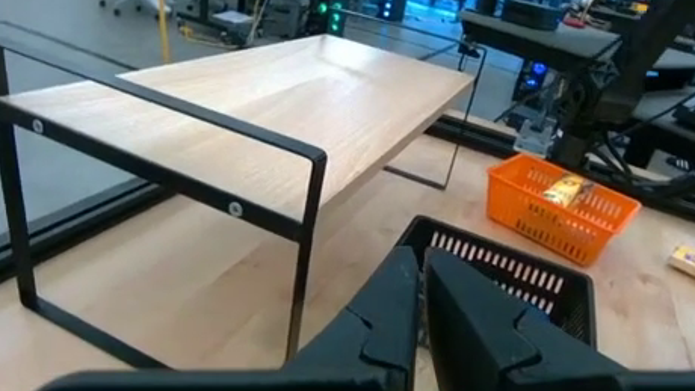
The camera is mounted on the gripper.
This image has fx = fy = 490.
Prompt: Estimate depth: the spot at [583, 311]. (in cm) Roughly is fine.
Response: 37

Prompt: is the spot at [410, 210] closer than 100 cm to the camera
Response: Yes

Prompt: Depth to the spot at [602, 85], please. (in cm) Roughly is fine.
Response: 65

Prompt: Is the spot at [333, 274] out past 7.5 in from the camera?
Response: Yes

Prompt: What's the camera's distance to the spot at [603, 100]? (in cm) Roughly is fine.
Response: 65

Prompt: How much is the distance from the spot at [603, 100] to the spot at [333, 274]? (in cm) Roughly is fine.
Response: 47

